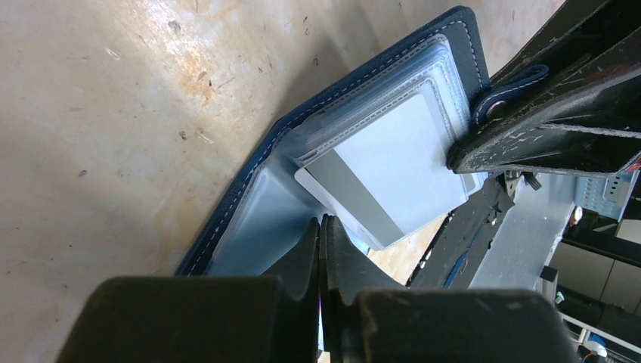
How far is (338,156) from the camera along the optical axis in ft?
0.412

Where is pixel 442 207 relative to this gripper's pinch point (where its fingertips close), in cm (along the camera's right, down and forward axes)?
(6.1, -0.6, 2.0)

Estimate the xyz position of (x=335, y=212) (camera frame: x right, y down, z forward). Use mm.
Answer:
(5, 14, 148)

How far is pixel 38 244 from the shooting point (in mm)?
84

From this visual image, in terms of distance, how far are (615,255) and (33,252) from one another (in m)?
4.588

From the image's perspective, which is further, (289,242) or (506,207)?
(506,207)

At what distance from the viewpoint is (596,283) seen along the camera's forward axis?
3695 millimetres

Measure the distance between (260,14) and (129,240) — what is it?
8.4 cm

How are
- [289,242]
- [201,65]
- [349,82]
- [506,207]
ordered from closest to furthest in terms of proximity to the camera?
[201,65] < [349,82] < [289,242] < [506,207]

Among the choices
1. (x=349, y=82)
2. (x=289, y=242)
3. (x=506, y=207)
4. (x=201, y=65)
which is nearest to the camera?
(x=201, y=65)

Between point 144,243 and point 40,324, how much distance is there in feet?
0.105

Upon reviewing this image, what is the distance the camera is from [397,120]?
12.3 cm

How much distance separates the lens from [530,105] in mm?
125

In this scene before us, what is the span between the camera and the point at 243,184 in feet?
0.396

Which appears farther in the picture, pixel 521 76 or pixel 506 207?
pixel 506 207

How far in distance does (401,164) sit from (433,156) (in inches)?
0.62

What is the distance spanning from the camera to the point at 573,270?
379.4cm

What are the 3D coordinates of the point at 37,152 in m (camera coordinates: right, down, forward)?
(-0.070, -0.007, 0.079)

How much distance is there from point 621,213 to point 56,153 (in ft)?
2.883

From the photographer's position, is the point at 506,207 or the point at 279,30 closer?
the point at 279,30

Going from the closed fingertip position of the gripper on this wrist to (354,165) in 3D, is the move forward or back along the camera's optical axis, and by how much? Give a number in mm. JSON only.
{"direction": "back", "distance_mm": 18}

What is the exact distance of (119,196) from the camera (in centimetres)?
9.4

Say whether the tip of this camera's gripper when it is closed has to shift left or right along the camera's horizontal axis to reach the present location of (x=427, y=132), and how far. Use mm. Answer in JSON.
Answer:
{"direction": "right", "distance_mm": 41}

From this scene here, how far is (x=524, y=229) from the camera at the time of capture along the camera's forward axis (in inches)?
18.20

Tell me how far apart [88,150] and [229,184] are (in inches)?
1.73

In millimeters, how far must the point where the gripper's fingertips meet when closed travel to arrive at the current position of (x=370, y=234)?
28

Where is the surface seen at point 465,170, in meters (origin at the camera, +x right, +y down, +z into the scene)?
(0.061, -0.005, 0.142)
